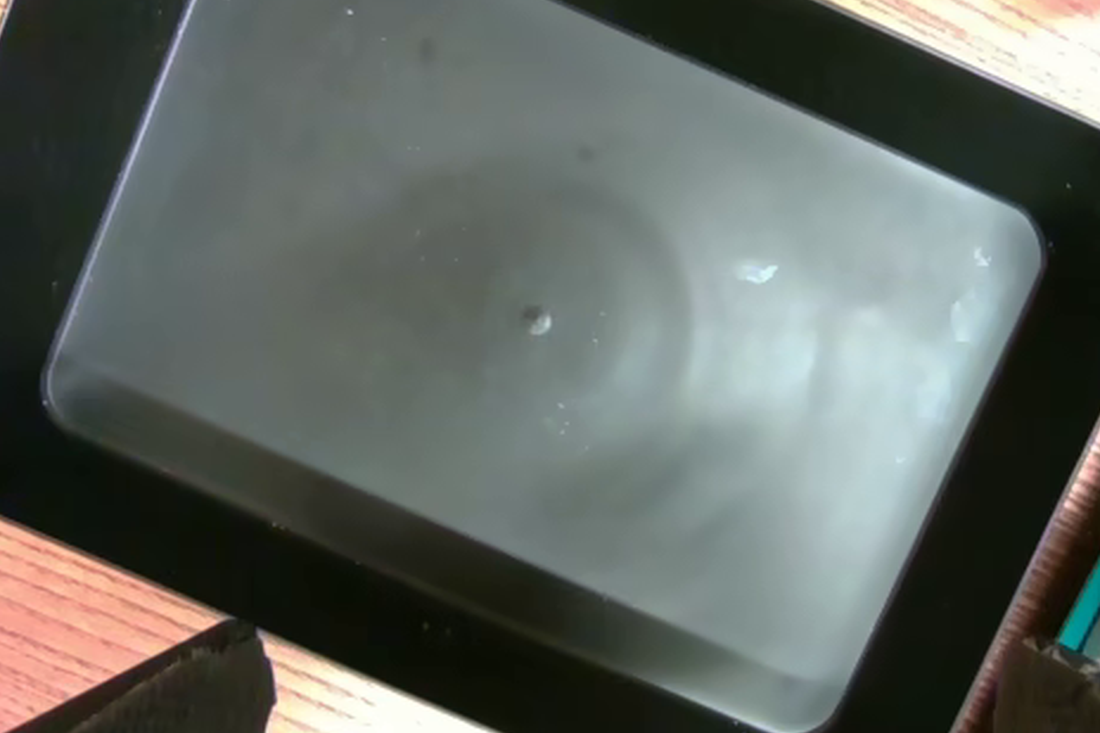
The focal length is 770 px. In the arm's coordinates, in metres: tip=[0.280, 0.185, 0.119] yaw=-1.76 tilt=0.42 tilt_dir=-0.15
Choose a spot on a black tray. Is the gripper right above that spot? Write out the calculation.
Black tray: pixel (541, 319)
Where the gripper would land: (638, 491)
Gap right in the picture ~ -0.028 m
Gap up in the picture ~ 0.049 m
Picture right, in the arm's axes = (cos(yaw), sin(yaw)) = (cos(-1.76), sin(-1.76)) = (-0.188, -0.982)
Picture up, in the arm's axes = (-sin(yaw), cos(yaw)) = (0.982, -0.188)
Move = gap right * picture right + gap up * picture up = -0.028 * (-0.188, -0.982) + 0.049 * (0.982, -0.188) = (0.053, 0.018) m
Target = tip + move = (0.280, 0.185) + (0.053, 0.018) = (0.333, 0.203) m
Distance to move = sqrt(0.053**2 + 0.018**2) = 0.056 m
Lined up (within 0.02 m)? 0.056 >= 0.02, so no
